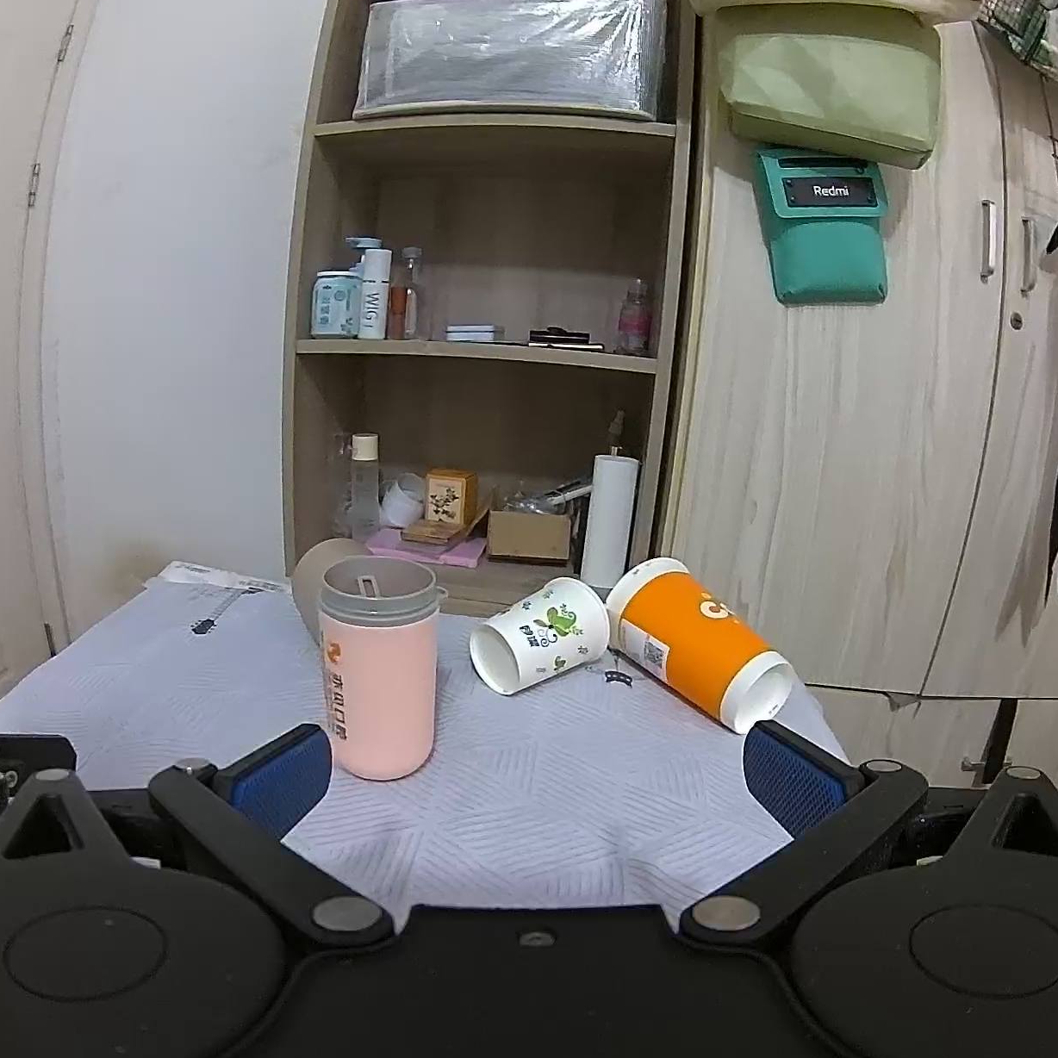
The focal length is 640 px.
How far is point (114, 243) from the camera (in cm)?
102.8
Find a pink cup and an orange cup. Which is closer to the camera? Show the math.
Pink cup: pixel (377, 676), depth ~ 30.3 cm
Orange cup: pixel (703, 650), depth ~ 42.1 cm
Compare the depths: 30.3 < 42.1
Closer to the camera: pink cup
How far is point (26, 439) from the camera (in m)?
1.089
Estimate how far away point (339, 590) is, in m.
0.317
